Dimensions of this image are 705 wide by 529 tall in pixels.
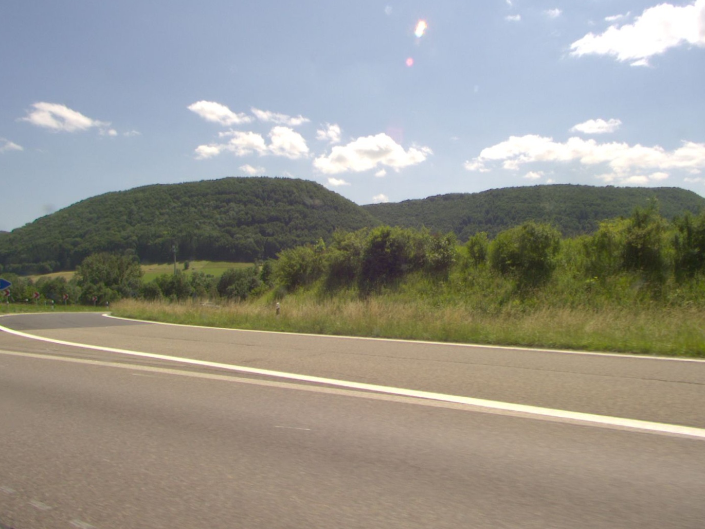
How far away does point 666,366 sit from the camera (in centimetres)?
946

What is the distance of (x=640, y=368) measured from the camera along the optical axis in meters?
9.31

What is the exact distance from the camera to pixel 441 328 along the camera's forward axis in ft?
48.1

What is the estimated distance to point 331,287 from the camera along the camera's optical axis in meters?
33.6

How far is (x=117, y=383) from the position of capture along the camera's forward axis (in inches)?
320

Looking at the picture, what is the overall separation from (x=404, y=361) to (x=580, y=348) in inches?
186

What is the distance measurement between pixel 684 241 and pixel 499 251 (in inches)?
359

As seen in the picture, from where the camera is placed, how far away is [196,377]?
27.7 feet

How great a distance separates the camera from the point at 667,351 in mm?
11028

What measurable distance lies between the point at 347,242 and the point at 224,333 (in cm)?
1779

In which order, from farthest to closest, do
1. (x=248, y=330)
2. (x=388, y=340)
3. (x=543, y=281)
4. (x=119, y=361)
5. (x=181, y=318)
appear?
(x=543, y=281) → (x=181, y=318) → (x=248, y=330) → (x=388, y=340) → (x=119, y=361)

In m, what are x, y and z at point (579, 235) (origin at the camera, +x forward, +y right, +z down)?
(26.48, 11.98, -1.44)

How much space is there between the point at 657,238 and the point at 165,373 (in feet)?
78.3

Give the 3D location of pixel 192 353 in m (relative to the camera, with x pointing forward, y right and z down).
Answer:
(11.74, -3.73, 1.99)

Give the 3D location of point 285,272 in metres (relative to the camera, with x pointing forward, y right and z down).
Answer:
(39.49, -5.24, 0.66)

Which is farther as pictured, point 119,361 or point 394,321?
point 394,321

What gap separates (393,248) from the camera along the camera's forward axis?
31.6 meters

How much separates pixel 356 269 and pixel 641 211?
54.5 ft

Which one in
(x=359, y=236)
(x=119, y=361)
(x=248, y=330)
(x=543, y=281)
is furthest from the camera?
(x=359, y=236)

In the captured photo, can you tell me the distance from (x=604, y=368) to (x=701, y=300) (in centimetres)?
1580

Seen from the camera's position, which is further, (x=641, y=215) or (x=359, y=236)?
(x=359, y=236)

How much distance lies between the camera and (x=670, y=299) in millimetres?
21828

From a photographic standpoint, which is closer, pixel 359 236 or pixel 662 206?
pixel 662 206
